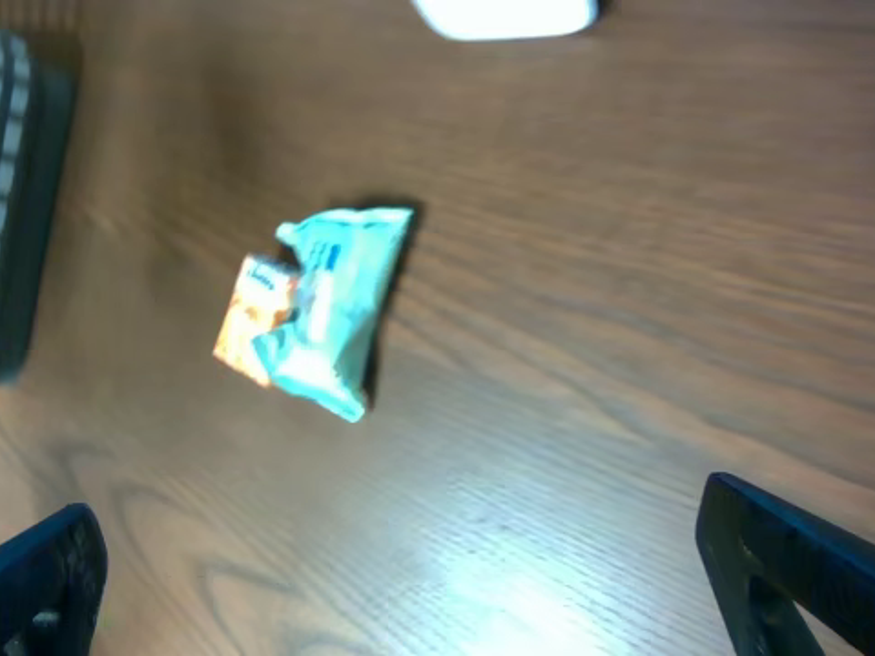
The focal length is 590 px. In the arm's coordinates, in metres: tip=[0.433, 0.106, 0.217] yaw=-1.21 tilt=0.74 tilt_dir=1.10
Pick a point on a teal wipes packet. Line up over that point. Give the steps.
Teal wipes packet: at (345, 243)
Where the gripper would land: (629, 436)
Gap right in the picture ≈ -0.144 m
Gap up in the picture ≈ 0.105 m
Picture right, in the arm's axes = (cos(yaw), sin(yaw)) = (cos(-1.21), sin(-1.21)) = (0.353, -0.936)
Picture up, in the arm's axes = (-sin(yaw), cos(yaw)) = (0.936, 0.353)
Move = gap right * picture right + gap up * picture up = -0.144 * (0.353, -0.936) + 0.105 * (0.936, 0.353) = (0.047, 0.172) m
Target = tip + move = (0.433, 0.106) + (0.047, 0.172) = (0.480, 0.278) m
Distance to move = sqrt(0.047^2 + 0.172^2) = 0.178 m
Lined up to begin with (within 0.02 m)? 0.178 >= 0.02, so no
